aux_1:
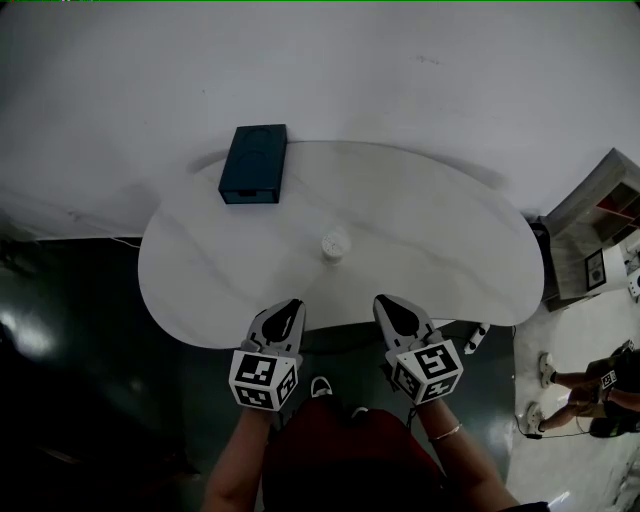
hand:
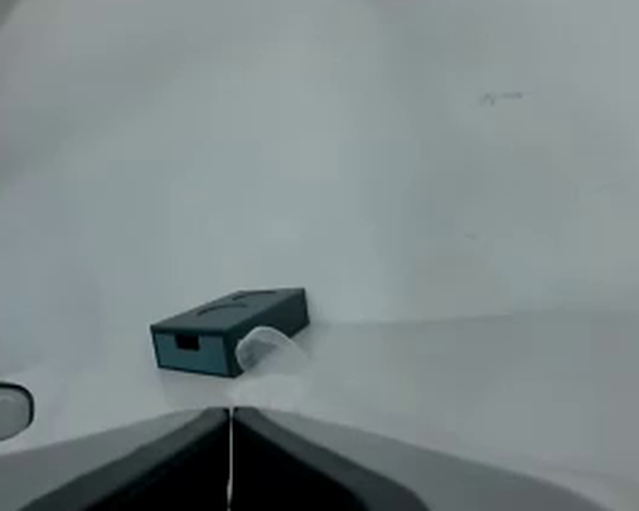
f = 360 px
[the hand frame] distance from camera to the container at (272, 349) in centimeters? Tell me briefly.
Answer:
53.0 centimetres, roughly.
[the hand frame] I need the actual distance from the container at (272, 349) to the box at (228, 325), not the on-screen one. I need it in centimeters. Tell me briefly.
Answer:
Straight line: 9.4 centimetres.
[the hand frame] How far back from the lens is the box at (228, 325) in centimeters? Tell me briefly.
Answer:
It's 46.5 centimetres away.
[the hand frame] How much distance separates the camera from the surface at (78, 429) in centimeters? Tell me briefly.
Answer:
I'd say 32.7 centimetres.
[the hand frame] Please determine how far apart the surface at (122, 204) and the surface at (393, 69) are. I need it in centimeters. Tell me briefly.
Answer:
The distance is about 70.0 centimetres.
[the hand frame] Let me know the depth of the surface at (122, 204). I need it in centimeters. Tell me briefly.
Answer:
It's 82.8 centimetres away.
